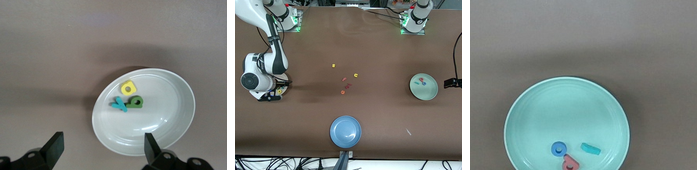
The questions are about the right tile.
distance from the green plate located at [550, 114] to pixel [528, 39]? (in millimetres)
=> 125 millimetres
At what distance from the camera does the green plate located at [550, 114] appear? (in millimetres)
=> 492 millimetres
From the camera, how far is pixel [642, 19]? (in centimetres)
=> 46 centimetres
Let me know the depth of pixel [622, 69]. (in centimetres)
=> 48 centimetres
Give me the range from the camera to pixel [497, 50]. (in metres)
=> 0.47 metres
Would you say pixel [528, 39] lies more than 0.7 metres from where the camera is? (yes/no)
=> no
